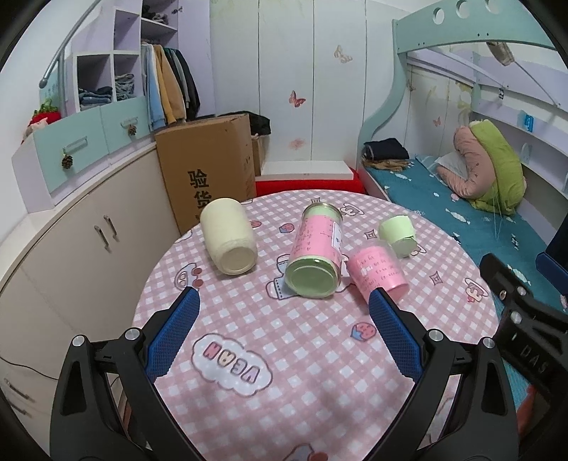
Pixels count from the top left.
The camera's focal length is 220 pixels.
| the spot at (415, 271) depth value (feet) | 1 |
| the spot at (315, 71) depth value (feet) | 4 |
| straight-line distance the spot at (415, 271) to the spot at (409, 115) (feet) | 6 |
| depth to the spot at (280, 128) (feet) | 5 |
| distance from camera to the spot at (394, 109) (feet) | 4 |
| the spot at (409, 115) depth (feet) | 5 |
